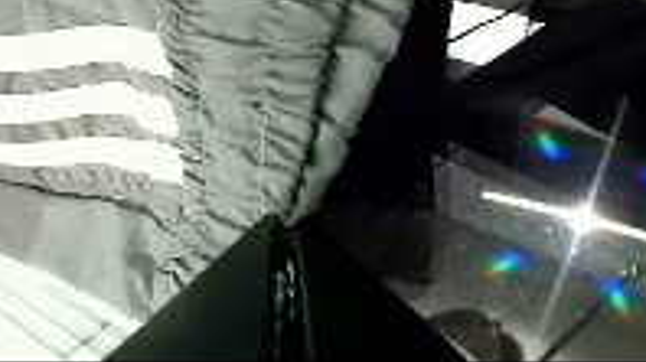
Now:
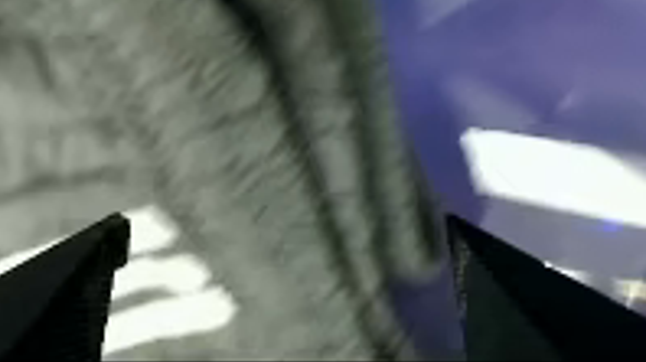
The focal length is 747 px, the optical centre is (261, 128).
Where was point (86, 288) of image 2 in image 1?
on the gripper
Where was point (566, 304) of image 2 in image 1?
on the gripper
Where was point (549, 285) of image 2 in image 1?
on the gripper
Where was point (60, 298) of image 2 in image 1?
on the gripper
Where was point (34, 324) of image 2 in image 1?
on the gripper
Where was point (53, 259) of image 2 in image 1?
on the gripper
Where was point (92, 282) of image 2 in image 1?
on the gripper
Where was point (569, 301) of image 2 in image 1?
on the gripper
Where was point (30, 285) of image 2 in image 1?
on the gripper
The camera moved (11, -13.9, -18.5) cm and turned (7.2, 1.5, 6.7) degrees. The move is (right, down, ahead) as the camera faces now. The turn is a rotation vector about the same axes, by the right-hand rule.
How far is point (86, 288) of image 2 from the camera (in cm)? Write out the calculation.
In image 1: it moves with the camera, so can't triangulate
Estimated depth ~ 15.1 cm
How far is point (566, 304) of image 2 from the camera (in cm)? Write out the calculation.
In image 1: it moves with the camera, so can't triangulate
Estimated depth ~ 11.7 cm
